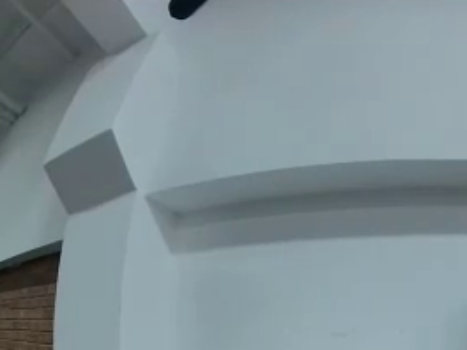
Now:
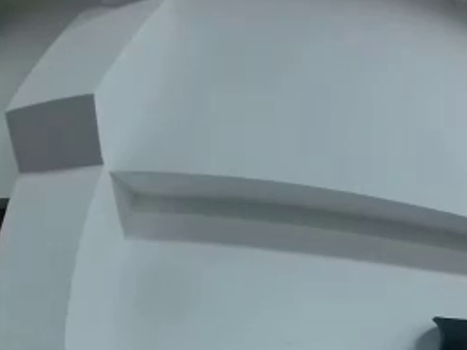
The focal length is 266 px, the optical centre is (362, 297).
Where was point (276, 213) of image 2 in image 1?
[309, 202]
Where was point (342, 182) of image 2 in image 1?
[365, 154]
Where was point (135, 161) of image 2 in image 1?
[166, 180]
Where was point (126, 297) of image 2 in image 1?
[179, 308]
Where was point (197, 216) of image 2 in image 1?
[234, 221]
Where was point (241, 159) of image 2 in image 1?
[260, 155]
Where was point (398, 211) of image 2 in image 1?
[436, 172]
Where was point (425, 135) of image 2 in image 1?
[448, 87]
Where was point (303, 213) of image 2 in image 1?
[336, 197]
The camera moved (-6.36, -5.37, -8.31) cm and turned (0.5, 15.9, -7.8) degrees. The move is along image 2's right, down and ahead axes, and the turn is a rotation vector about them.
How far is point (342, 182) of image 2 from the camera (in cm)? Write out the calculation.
In image 1: (365, 154)
Lens distortion: too large to triangulate
Depth: about 72.8 cm
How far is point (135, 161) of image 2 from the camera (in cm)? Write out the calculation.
In image 1: (166, 180)
Lens distortion: too large to triangulate
Depth: about 57.6 cm
